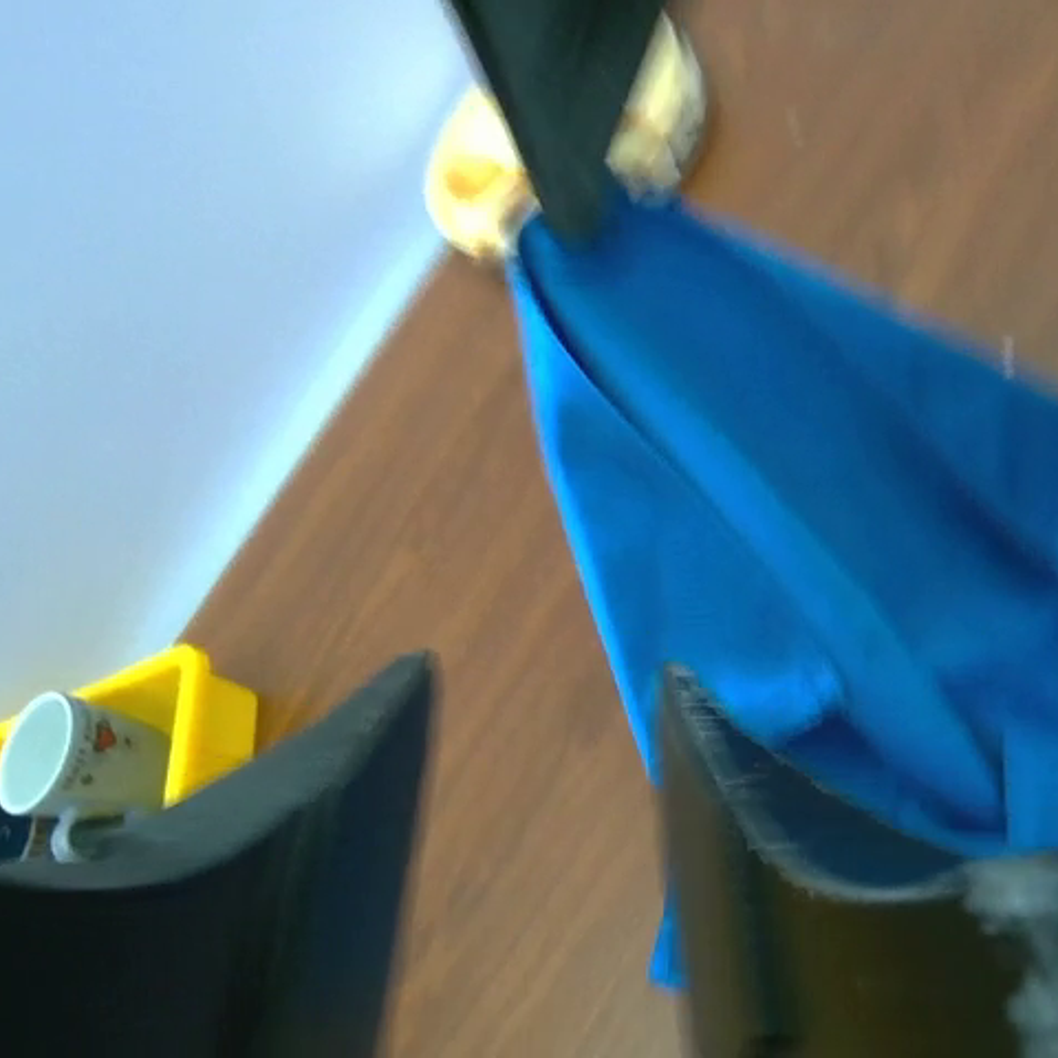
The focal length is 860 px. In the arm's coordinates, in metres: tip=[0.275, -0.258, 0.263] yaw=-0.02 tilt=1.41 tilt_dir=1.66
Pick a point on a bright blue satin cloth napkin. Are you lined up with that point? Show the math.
Bright blue satin cloth napkin: at (979, 594)
Where the gripper would land if lowered straight down: (893, 873)
Error right in the picture: about 0.057 m
Error up in the picture: about 0.082 m
Picture right, in the arm's axes = (cos(yaw), sin(yaw)) = (cos(-0.02), sin(-0.02)) = (1.000, -0.020)
Picture up, in the arm's axes = (-sin(yaw), cos(yaw)) = (0.020, 1.000)
Move = error right * picture right + error up * picture up = 0.057 * (1.000, -0.020) + 0.082 * (0.020, 1.000) = (0.059, 0.081) m
New position = tip + move = (0.275, -0.258) + (0.059, 0.081) = (0.334, -0.177) m
Distance to move = sqrt(0.059^2 + 0.081^2) = 0.100 m
Lined up (within 0.02 m)? 0.100 >= 0.02, so no
